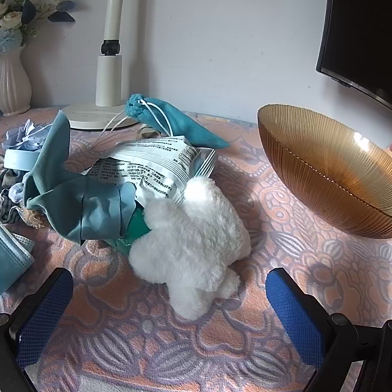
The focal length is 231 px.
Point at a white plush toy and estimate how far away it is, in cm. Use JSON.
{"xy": [191, 242], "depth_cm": 13.5}
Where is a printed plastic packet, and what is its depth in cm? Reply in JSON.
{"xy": [157, 167], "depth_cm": 17.9}
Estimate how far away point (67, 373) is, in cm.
10.3
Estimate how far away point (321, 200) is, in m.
0.173
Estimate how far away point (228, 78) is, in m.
0.409
